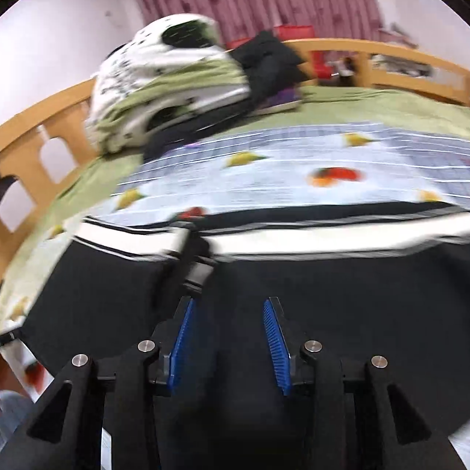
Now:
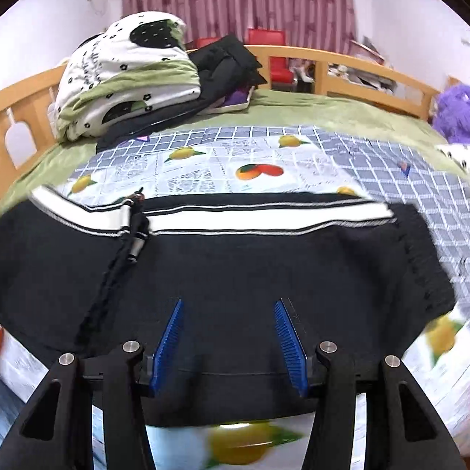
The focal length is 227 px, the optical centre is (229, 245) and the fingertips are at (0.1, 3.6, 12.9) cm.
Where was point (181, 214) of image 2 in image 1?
[256, 233]
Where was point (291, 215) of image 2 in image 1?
[388, 231]
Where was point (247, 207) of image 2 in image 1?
[338, 222]
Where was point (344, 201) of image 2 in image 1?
[440, 211]
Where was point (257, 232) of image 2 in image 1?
[357, 255]
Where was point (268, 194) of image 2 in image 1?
[356, 206]
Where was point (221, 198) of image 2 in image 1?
[304, 212]
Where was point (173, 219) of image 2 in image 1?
[248, 241]
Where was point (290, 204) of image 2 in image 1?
[385, 217]
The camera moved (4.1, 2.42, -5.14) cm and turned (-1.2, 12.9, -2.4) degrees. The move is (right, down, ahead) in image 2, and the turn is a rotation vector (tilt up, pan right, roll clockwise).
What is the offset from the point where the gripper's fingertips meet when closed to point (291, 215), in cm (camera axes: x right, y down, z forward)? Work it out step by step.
Match in image 1: (388, 231)
Lens distortion: too large to triangulate
Depth ≈ 28.1 cm
Right of the camera ≈ 7.8 cm
Down from the camera ≈ -3.9 cm
Offset = (right, down, depth) − fingertips = (7.8, -3.9, 28.1) − (0.1, 3.6, 12.9) = (7.7, -7.5, 15.2) cm
Would the fingertips close on that exact spot? no
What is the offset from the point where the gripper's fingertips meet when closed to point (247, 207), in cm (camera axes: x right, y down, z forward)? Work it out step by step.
Match in image 1: (338, 222)
Lens distortion: too large to triangulate
Depth ≈ 29.5 cm
Right of the camera ≈ 2.3 cm
Down from the camera ≈ -5.1 cm
Offset = (right, down, depth) − fingertips = (2.3, -5.1, 29.5) − (0.1, 3.6, 12.9) = (2.2, -8.7, 16.6) cm
Would the fingertips close on that exact spot? no
